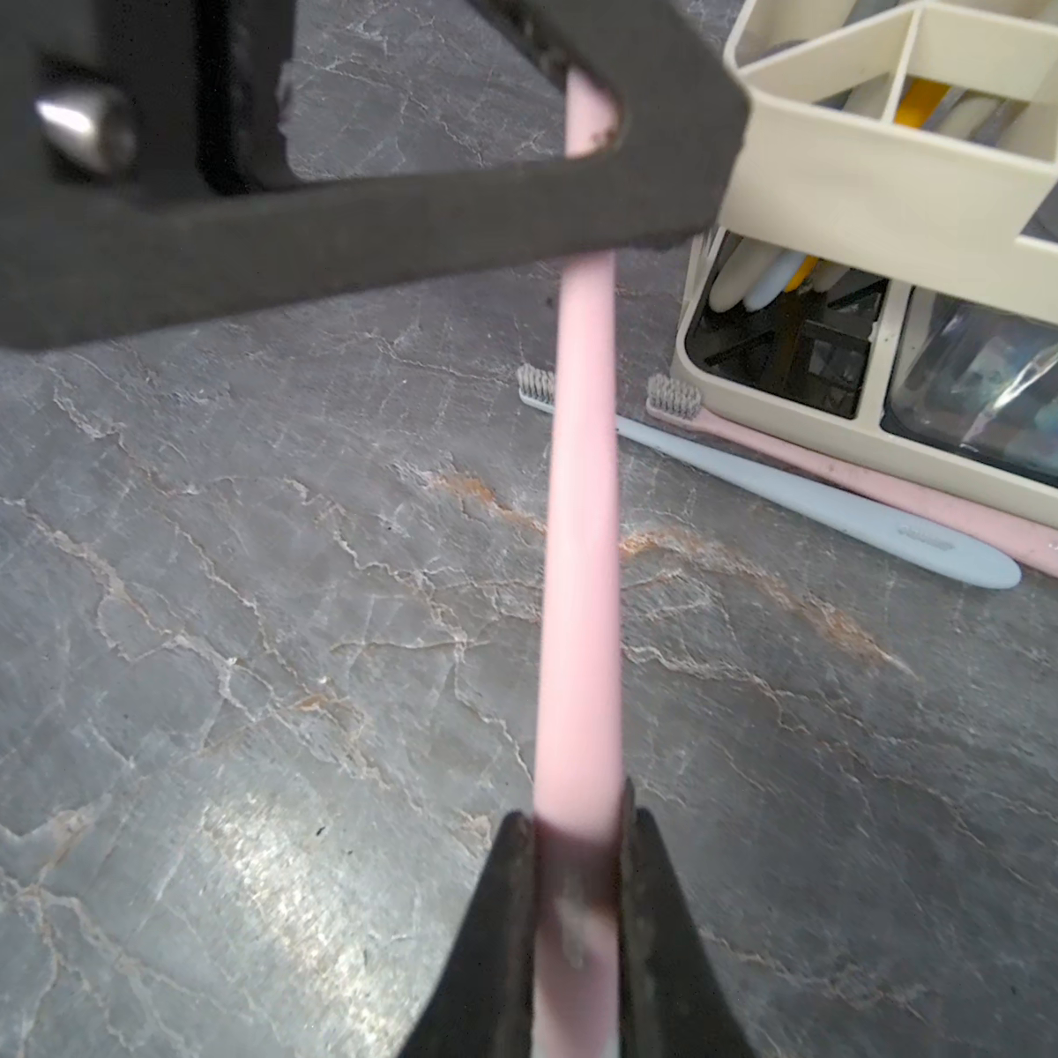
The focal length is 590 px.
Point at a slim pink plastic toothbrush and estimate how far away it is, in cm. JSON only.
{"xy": [577, 751], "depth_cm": 8.2}
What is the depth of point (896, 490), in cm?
20.9
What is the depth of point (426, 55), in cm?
31.6
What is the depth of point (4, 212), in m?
0.04
